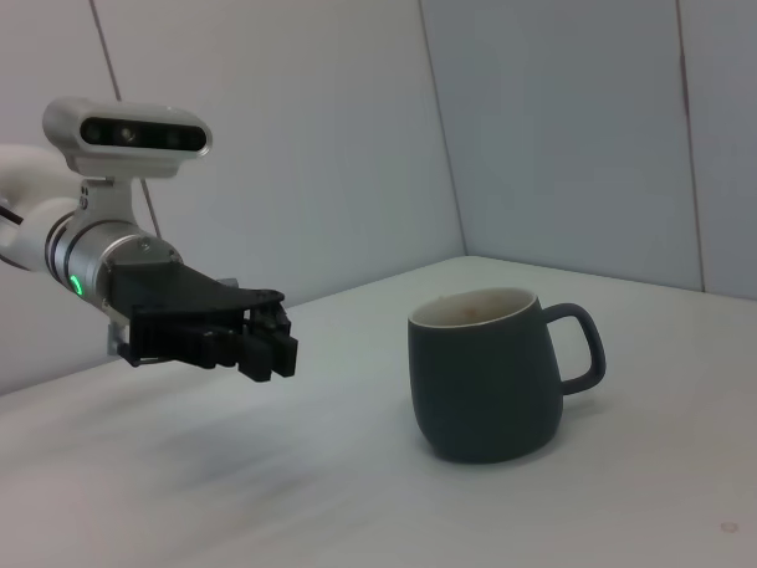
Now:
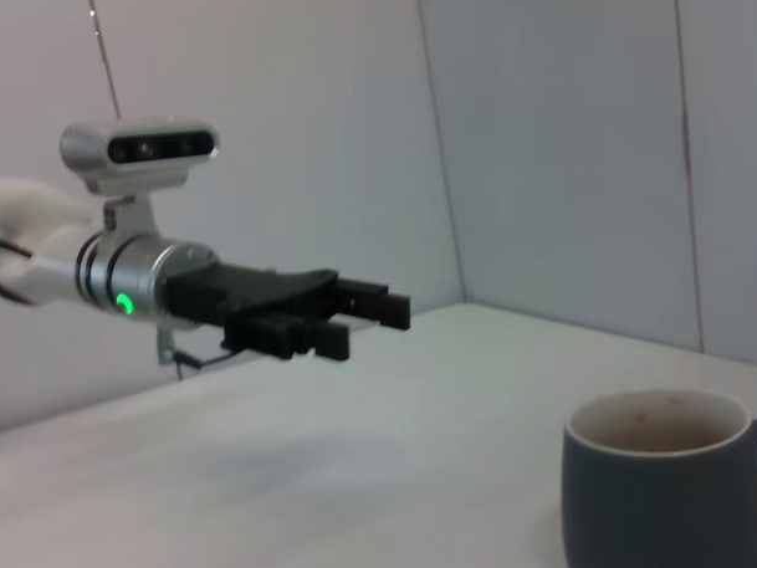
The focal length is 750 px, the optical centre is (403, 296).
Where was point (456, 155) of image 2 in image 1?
[452, 107]
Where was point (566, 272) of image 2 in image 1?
[565, 220]
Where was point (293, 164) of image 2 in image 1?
[289, 120]
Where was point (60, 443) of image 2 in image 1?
[70, 402]
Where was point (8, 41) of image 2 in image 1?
out of view
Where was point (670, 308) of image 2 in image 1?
[670, 250]
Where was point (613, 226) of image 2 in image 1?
[612, 171]
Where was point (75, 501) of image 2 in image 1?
[90, 455]
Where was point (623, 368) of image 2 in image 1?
[624, 310]
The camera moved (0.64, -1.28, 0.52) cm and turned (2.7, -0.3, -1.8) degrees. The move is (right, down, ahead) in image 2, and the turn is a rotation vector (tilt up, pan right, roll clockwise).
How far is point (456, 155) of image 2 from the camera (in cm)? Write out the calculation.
Match in image 1: (452, 107)
Lens distortion: small
With the camera's turn undone = (452, 107) rotated by (-2.7, 0.3, 1.8) degrees = (461, 146)
Parallax in y = 146 - 155 = -9 px, too small to triangulate
Estimated depth: about 95.7 cm
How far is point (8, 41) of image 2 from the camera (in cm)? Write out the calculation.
Match in image 1: out of view, so can't triangulate
Estimated depth: about 76.5 cm
